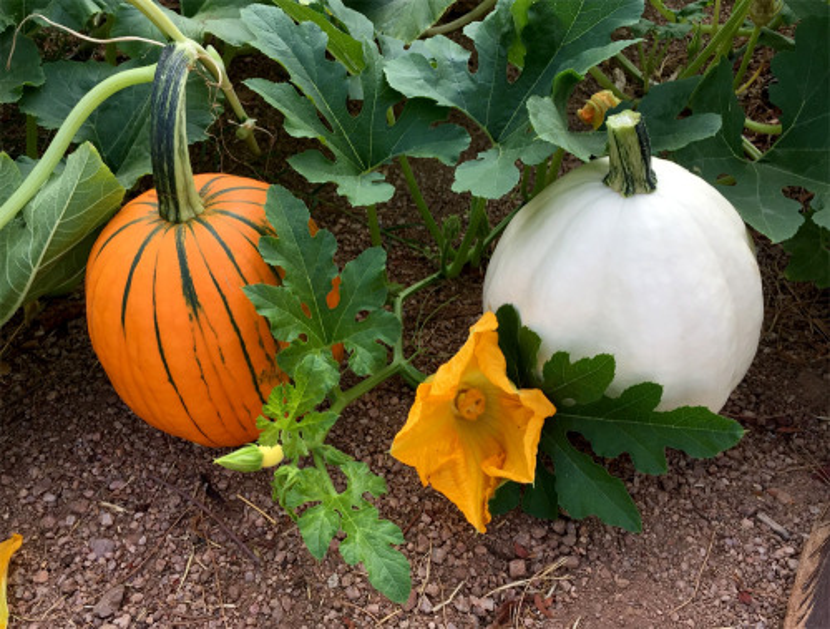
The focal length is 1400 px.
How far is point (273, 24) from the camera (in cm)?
105.7
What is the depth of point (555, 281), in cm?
101.5
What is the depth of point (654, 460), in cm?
101.9
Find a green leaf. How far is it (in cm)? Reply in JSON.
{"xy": [316, 291], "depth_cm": 104.0}
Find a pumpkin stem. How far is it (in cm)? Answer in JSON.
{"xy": [173, 136], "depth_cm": 104.0}
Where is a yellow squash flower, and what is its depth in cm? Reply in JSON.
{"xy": [473, 425], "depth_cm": 104.9}
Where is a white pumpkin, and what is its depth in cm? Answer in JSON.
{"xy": [636, 274], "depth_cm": 99.5}
